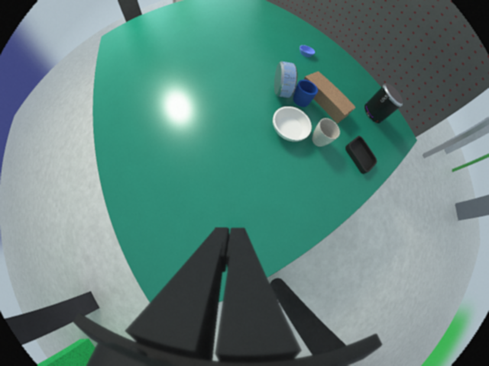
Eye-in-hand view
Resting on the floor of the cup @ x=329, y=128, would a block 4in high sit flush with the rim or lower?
no

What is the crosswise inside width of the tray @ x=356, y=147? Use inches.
2

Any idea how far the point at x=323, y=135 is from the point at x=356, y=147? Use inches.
5

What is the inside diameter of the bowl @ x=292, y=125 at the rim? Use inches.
3

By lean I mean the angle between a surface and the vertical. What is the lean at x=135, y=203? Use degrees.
90

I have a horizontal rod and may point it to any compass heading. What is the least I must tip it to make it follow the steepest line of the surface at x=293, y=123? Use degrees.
1

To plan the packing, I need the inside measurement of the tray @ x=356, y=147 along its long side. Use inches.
3

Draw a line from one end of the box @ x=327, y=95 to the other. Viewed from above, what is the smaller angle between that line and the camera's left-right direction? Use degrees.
53

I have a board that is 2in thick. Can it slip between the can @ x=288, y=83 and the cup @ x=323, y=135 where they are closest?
yes

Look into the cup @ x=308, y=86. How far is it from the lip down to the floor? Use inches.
2

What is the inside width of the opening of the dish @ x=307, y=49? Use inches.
2

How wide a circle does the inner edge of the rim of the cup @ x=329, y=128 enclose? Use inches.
2

